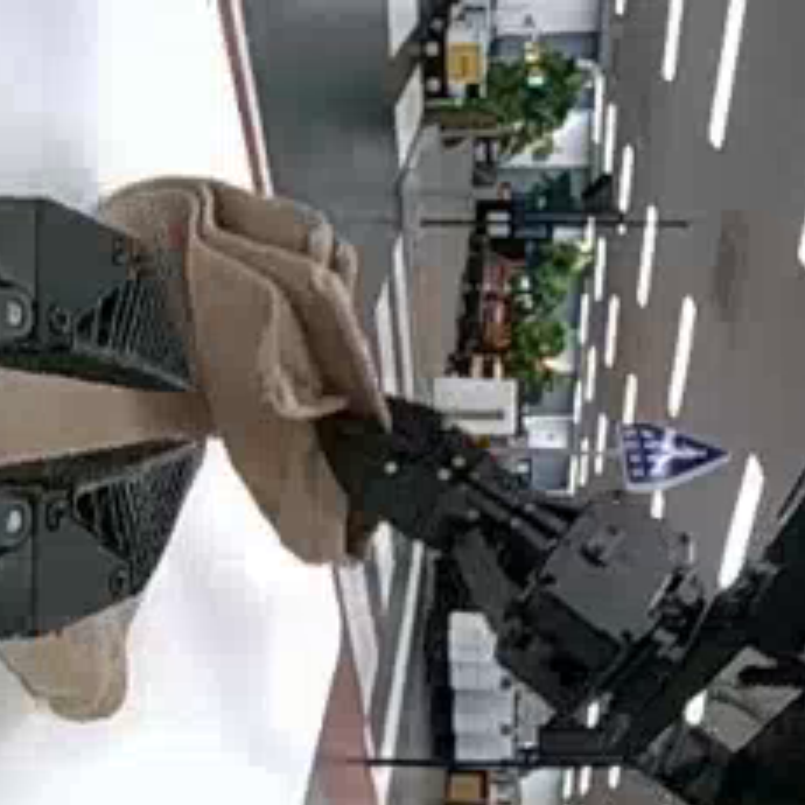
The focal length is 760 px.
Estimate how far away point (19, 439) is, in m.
0.291
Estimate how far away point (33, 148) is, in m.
0.339
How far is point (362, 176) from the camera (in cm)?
499.2
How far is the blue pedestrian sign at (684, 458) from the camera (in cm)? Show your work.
Physical span ≈ 49.6 cm
Endpoints: (624, 458), (726, 458)
Span in pixels = 726 − 624 = 102 px
Depth = focal length × physical span ÷ span in pixels = 760 × 49.6 ÷ 102 = 369.6 cm
